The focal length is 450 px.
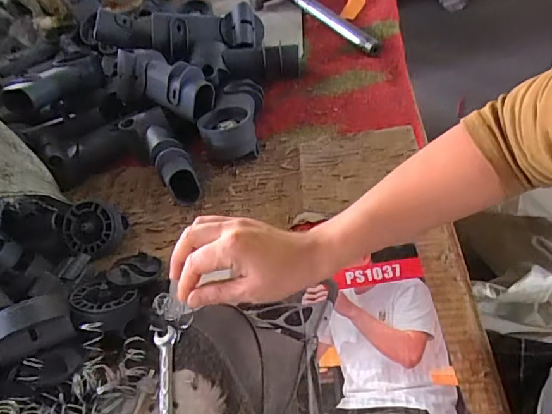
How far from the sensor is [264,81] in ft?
2.113

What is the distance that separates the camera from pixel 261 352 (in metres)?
0.400

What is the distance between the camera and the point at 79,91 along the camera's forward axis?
647 mm

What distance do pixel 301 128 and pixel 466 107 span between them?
72.36 inches

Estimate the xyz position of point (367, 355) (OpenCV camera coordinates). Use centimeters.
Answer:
(7.8, 12.6, 37.8)

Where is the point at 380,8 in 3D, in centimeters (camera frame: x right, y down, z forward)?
(17.0, -32.4, 75.2)

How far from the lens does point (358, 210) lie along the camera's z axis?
0.378m

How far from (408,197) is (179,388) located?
0.257 m

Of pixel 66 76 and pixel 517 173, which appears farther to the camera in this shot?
pixel 66 76

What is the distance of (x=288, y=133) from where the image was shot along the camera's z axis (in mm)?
589

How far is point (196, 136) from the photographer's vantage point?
57.4 centimetres

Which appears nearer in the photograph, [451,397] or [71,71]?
[451,397]

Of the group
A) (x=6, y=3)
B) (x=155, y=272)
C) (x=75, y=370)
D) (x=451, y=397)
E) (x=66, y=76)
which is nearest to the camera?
(x=451, y=397)

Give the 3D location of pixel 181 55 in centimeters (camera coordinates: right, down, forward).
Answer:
(-13.7, -21.7, 64.7)

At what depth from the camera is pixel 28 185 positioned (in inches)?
19.79

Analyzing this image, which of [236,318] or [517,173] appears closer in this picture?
[517,173]

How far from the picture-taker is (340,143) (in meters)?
0.558

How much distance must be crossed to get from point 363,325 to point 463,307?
0.284ft

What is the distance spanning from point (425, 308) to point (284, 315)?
126 millimetres

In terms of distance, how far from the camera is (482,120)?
14.12 inches

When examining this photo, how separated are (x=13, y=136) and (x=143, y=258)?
0.221 metres

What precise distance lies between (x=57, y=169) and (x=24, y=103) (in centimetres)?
9.4

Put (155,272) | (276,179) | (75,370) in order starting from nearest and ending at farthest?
(75,370) < (155,272) < (276,179)
